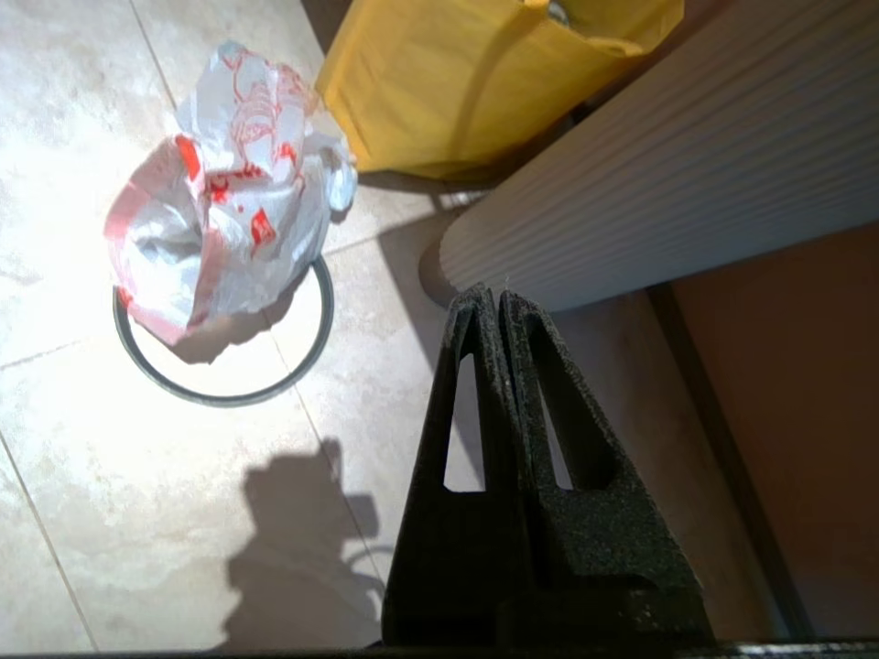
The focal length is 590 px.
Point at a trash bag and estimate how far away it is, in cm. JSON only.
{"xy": [233, 195], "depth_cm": 42.0}
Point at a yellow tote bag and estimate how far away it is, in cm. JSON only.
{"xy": [453, 76], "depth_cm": 58.4}
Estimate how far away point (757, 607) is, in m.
0.968
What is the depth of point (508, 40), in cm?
53.2
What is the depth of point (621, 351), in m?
0.947
